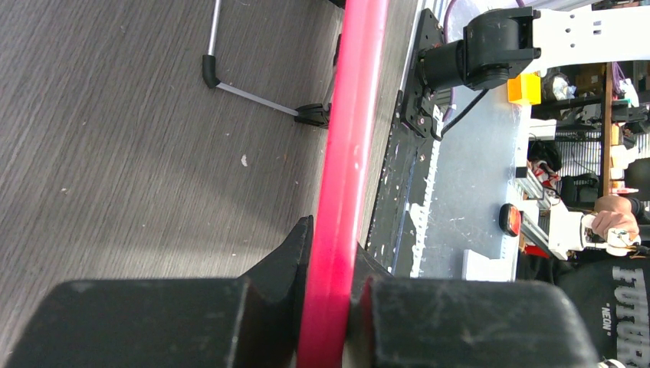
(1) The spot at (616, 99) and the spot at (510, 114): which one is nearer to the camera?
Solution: the spot at (510, 114)
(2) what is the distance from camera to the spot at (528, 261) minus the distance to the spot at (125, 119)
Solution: approx. 82.7 cm
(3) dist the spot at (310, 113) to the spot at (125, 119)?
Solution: approx. 16.8 cm
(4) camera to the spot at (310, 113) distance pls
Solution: approx. 33.8 cm
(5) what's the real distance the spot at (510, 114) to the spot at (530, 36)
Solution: approx. 47.4 cm
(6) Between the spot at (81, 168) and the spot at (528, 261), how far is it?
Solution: approx. 119.9 cm
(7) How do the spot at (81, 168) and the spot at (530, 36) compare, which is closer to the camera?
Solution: the spot at (81, 168)
